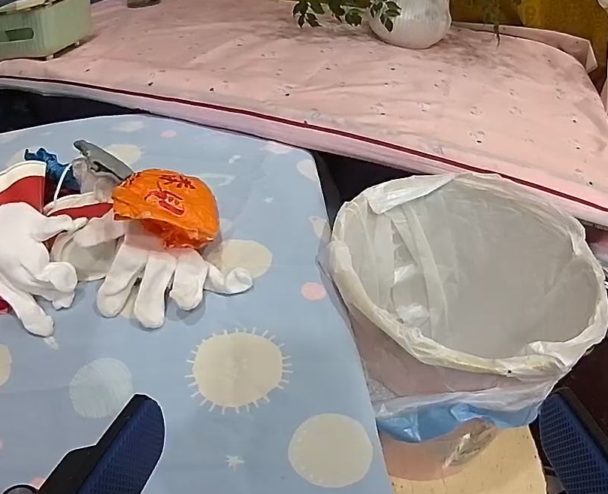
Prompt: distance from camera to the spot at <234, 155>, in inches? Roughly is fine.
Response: 21

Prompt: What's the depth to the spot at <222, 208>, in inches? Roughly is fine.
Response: 17

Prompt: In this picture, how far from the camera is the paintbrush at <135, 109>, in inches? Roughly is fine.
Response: No paintbrush in view.

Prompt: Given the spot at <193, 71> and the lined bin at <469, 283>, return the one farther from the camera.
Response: spot at <193, 71>

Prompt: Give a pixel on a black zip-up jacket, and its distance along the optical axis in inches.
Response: Not in the image.

